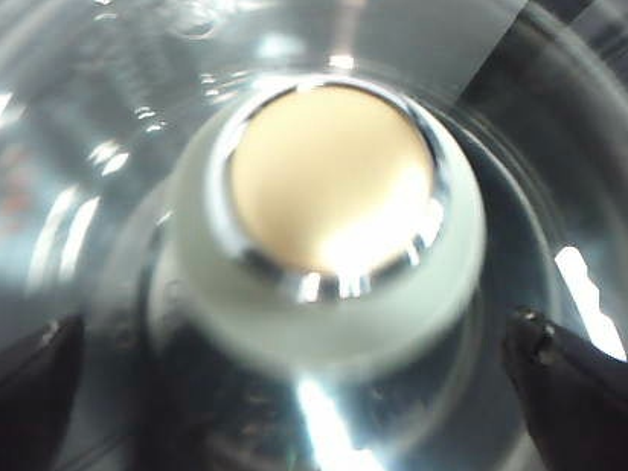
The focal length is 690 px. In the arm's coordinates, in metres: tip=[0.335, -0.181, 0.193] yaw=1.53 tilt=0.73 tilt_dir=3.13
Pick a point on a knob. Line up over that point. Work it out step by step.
Knob: at (326, 224)
Going straight down, the gripper lands at: (299, 341)
Gap right in the image ≈ 0.006 m
Gap up in the image ≈ 0.017 m
Image right, in the arm's axes = (cos(yaw), sin(yaw)) = (cos(1.53), sin(1.53)) = (0.041, 0.999)
Image up, in the arm's axes = (-sin(yaw), cos(yaw)) = (-0.999, 0.041)
Move = gap right × image right + gap up × image up = 0.006 × (0.041, 0.999) + 0.017 × (-0.999, 0.041) = (-0.017, 0.007) m
New position = tip + move = (0.335, -0.181) + (-0.017, 0.007) = (0.318, -0.174) m
Length of the move = √((-0.017)² + 0.007²) = 0.018 m
Lined up before the move (within 0.02 m)? 0.018 < 0.02, so yes
